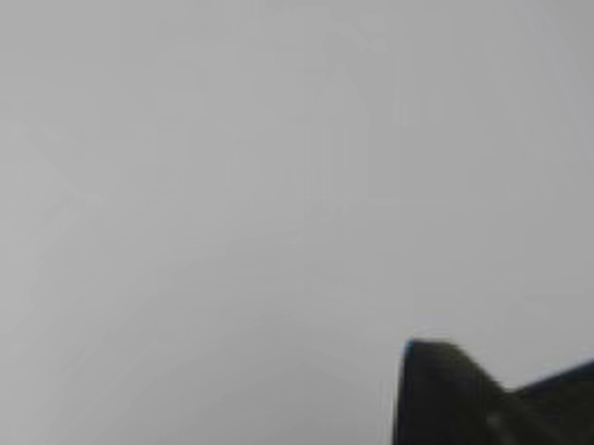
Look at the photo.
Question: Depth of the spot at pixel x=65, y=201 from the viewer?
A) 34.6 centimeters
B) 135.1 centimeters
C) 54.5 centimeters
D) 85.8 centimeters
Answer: A

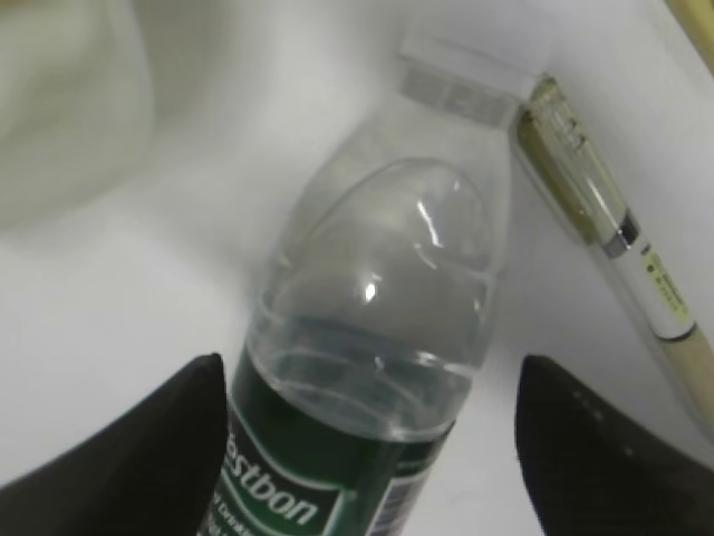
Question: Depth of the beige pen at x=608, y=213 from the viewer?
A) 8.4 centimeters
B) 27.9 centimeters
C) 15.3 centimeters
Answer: C

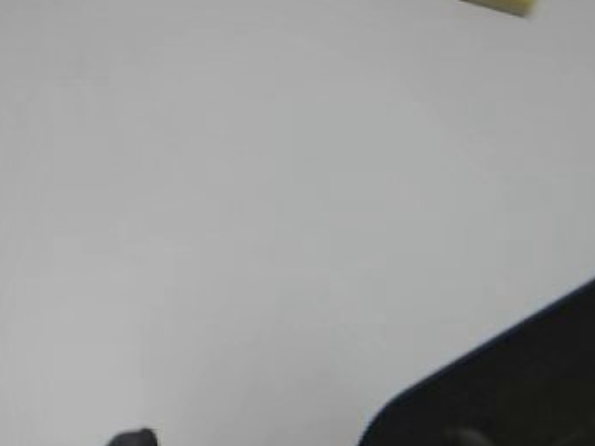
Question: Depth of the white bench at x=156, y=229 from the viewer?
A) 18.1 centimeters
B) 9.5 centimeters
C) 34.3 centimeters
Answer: C

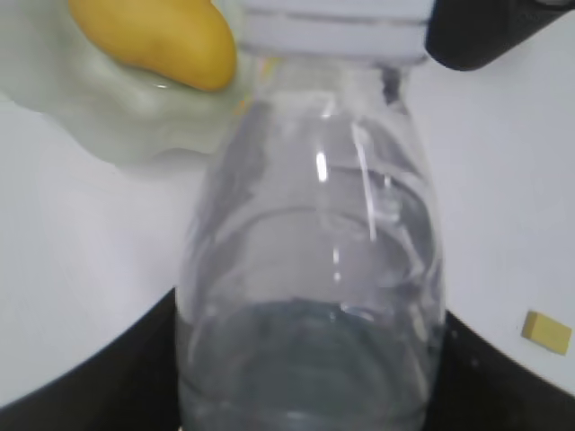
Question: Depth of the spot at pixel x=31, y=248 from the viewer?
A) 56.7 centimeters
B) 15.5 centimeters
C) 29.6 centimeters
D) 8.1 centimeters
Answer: C

